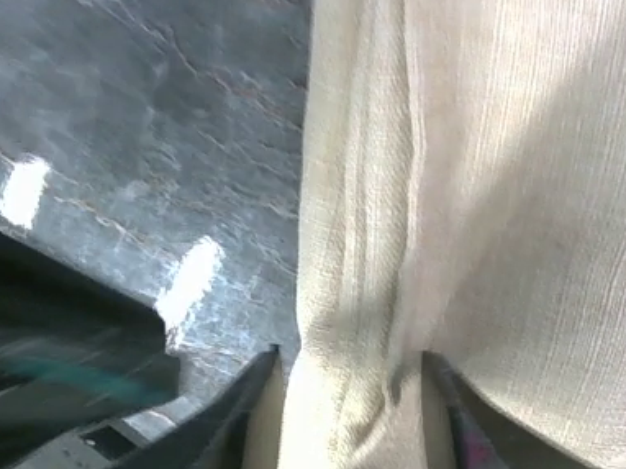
What lateral offset do the fingertips have to make up to be aligned with the cloth at (546, 58)?
Answer:
Just about 38 mm right.
Robot, how far forward along the tool axis is the cloth at (546, 58) from your fingertips?
Answer:
Approx. 31 mm.
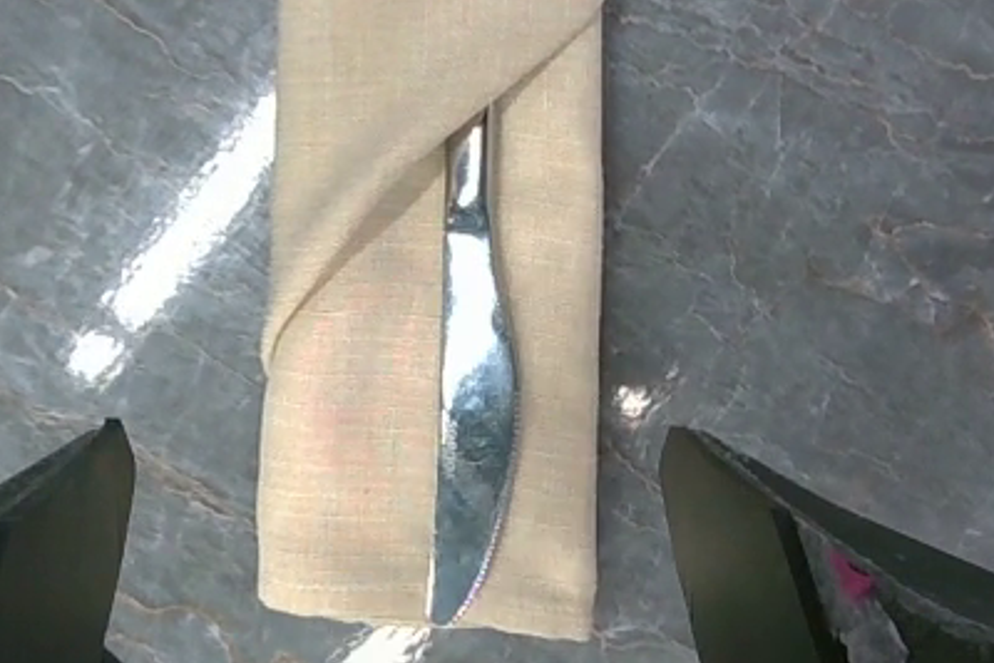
What lateral offset do the fingertips have to make up to be aligned with the thin shiny metal knife at (475, 329)?
Answer:
Just about 21 mm right.
Robot, how far forward along the tool axis is the thin shiny metal knife at (475, 329) from your fingertips?
Answer:
Approx. 84 mm.
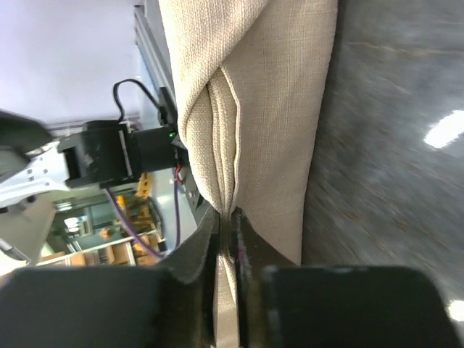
What lateral offset do the fingertips have to make up to be aligned with the cloth at (250, 58)?
Answer:
Just about 11 mm right.
Robot, how far forward along the tool axis is the cloth at (250, 58) from your fingertips?
Answer:
Approx. 40 mm.
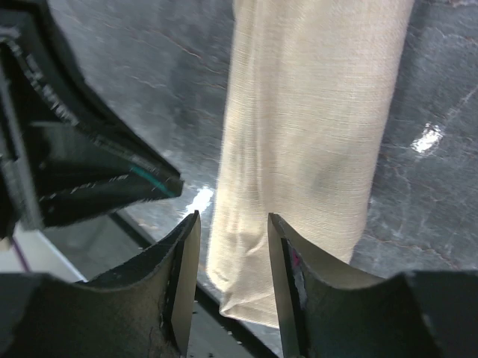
What lateral offset do the fingertips have to make up to be aligned with the cloth at (314, 66)?
Answer:
Just about 40 mm right.
Robot, how far forward along the tool axis is the cloth at (314, 66) from your fingertips?
Answer:
Approx. 52 mm.
